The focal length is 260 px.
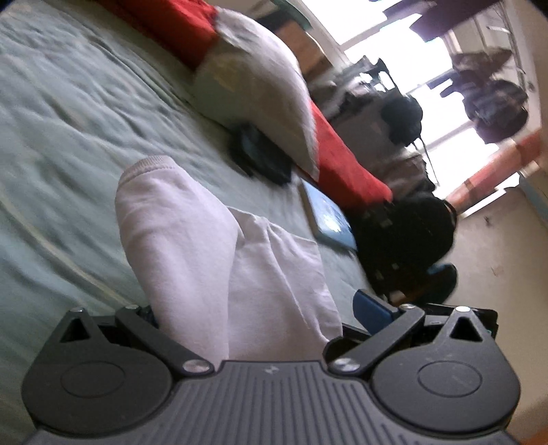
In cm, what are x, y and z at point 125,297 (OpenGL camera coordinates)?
(-14.0, -6.4, -21.0)

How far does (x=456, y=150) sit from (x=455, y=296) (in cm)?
176.3

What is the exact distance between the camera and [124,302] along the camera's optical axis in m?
0.21

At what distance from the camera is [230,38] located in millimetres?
547

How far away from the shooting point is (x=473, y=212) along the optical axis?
173.2cm

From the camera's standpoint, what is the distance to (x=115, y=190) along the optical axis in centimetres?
25.3

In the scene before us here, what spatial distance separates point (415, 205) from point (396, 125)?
1.17 m

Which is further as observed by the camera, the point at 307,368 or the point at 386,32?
the point at 386,32

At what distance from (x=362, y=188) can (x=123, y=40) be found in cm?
100.8

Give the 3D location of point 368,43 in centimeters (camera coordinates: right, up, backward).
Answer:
(91.3, 177.1, -181.5)

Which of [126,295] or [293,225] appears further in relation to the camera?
[293,225]

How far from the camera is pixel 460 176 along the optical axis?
2.12m

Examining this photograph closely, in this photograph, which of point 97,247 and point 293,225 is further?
point 293,225

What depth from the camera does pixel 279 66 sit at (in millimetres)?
624

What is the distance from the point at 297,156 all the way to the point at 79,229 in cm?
58.7

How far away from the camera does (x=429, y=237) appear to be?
2.814 feet

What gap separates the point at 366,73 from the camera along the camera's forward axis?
1.75 metres

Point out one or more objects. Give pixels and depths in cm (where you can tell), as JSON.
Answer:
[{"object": "green bed", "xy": [69, 113], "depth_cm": 22.2}, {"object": "bunched white sweatshirt", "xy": [192, 246]}]
